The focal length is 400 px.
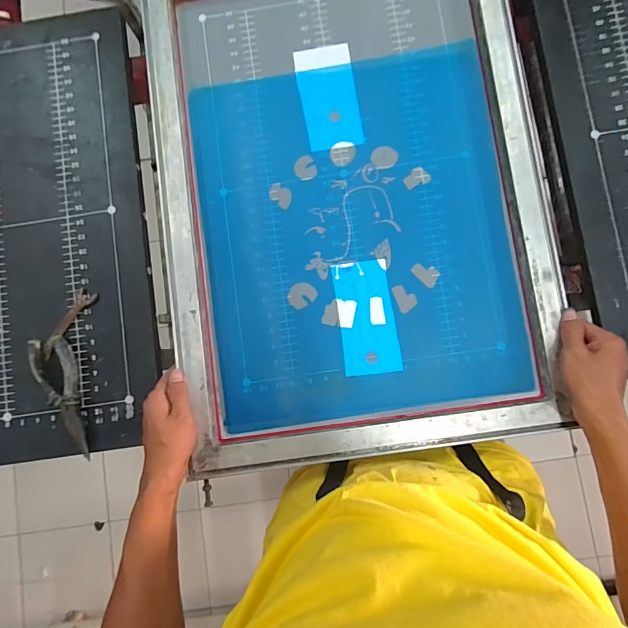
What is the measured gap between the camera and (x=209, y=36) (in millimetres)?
561

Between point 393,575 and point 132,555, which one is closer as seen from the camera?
point 393,575

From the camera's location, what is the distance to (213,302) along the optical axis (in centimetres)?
52.1

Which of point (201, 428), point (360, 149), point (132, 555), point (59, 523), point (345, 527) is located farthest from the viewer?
point (59, 523)

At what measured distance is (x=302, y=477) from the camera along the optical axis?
531 millimetres

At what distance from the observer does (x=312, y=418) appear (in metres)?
0.496

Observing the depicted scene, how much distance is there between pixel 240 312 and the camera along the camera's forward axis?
514mm

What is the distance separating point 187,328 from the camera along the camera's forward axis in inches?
19.44

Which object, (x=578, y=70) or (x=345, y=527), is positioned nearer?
(x=345, y=527)

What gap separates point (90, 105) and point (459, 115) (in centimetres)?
50.0

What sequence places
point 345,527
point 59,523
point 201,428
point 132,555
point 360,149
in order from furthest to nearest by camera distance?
point 59,523, point 360,149, point 201,428, point 132,555, point 345,527

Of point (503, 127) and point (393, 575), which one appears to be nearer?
point (393, 575)

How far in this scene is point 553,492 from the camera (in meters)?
0.634

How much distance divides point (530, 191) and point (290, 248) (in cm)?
30.0

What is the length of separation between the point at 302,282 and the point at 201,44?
0.364 meters

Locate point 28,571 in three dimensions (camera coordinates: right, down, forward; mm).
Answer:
(-993, 896, 1431)

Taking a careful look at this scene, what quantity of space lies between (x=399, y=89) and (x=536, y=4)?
0.723ft

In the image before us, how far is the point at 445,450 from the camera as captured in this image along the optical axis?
49.9cm

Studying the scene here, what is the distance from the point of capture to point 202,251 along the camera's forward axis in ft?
1.742

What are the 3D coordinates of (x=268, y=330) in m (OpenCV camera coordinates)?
(-0.057, 0.020, 0.509)

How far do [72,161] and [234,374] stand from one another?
1.200 ft

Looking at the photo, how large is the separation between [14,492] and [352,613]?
1.657m

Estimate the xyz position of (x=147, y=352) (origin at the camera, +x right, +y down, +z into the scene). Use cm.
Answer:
(-21.2, 4.9, 52.2)
